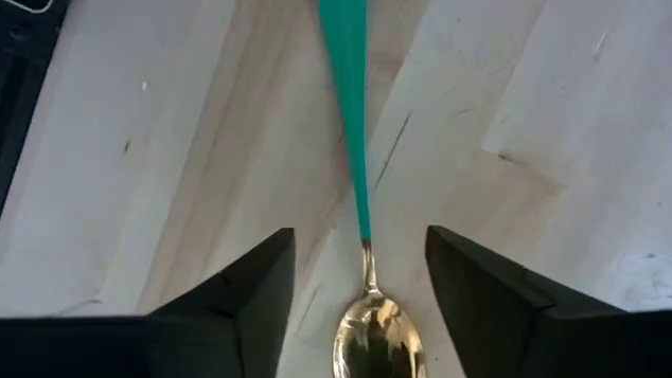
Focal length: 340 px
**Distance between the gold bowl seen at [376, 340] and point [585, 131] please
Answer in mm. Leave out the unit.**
131

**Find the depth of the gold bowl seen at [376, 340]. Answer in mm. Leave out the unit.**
151

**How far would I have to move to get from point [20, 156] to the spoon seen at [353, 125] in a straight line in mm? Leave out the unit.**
146

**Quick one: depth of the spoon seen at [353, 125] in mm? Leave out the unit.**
149

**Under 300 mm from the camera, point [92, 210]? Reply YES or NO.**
YES

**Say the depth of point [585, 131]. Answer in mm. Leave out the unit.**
152

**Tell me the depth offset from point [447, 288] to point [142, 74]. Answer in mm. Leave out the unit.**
56

